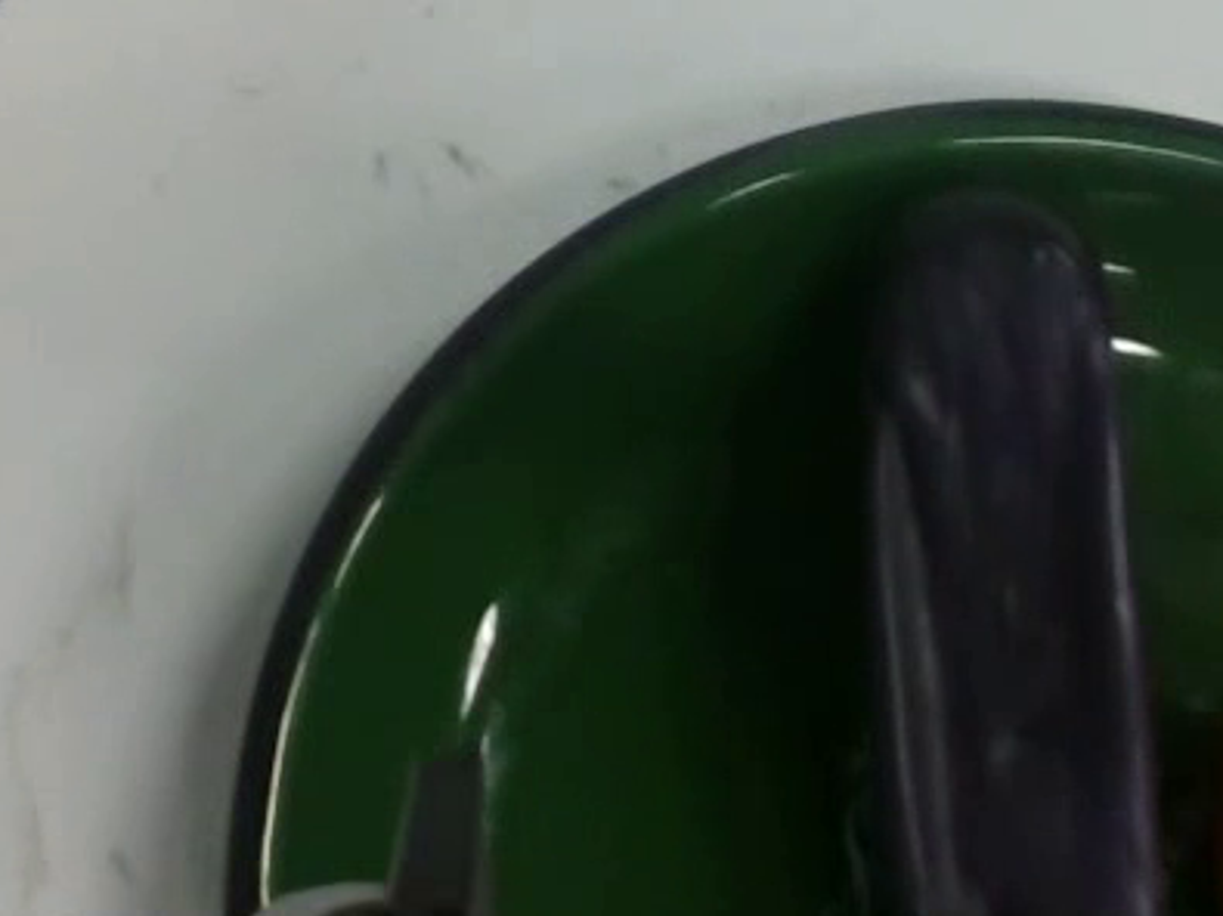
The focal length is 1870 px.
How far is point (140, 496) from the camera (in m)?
0.290
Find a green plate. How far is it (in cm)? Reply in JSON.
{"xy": [586, 570], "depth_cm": 28.2}
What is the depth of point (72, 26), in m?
0.315
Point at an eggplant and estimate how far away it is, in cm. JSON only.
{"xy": [1010, 741], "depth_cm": 24.0}
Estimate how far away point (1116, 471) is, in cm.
25.1
